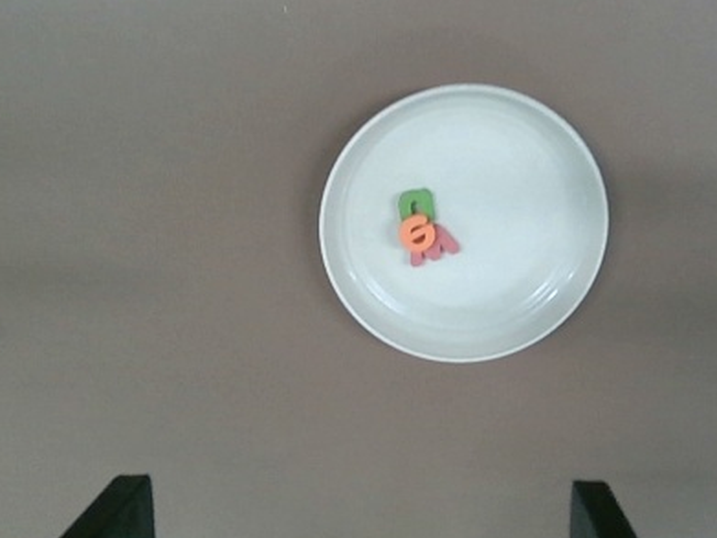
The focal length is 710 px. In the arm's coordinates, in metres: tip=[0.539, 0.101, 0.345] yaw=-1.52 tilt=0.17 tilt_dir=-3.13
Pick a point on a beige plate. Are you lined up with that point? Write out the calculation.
Beige plate: pixel (530, 162)
Spot straight below the gripper: (397, 181)
Gap right in the image ~ 0.093 m
Gap up in the image ~ 0.012 m
Image right, in the arm's axes = (cos(yaw), sin(yaw)) = (cos(-1.52), sin(-1.52)) = (0.051, -0.999)
Image up, in the arm's axes = (-sin(yaw), cos(yaw)) = (0.999, 0.051)
Move = gap right * image right + gap up * image up = 0.093 * (0.051, -0.999) + 0.012 * (0.999, 0.051) = (0.017, -0.092) m
Goal = tip + move = (0.539, 0.101) + (0.017, -0.092) = (0.556, 0.009) m
Length of the move = sqrt(0.017**2 + (-0.092)**2) = 0.094 m
Lined up (within 0.02 m)? 0.094 >= 0.02, so no
